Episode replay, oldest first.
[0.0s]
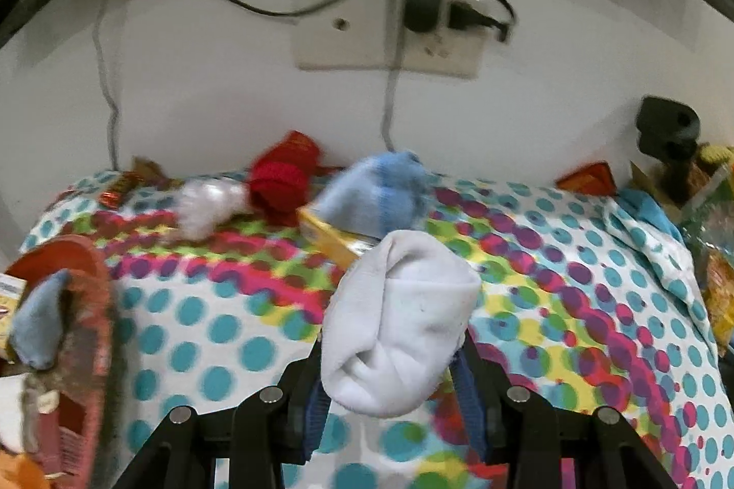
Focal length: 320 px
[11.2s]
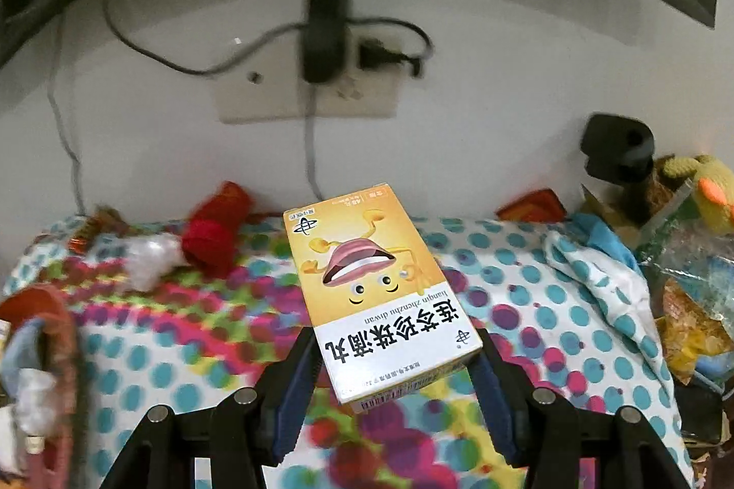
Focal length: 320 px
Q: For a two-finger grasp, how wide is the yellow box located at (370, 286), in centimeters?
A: 4.9
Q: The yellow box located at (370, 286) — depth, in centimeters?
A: 10.7
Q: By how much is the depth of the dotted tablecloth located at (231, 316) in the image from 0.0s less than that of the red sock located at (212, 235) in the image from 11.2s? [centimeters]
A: 4.6
